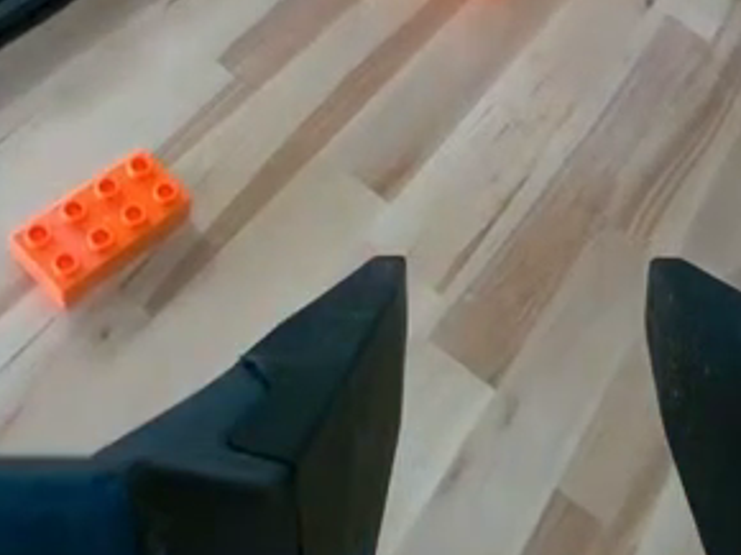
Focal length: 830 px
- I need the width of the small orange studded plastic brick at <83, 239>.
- approximately 0.036 meters
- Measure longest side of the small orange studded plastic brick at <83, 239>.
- approximately 0.066 meters
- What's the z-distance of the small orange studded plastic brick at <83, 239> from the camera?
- approximately 0.328 meters
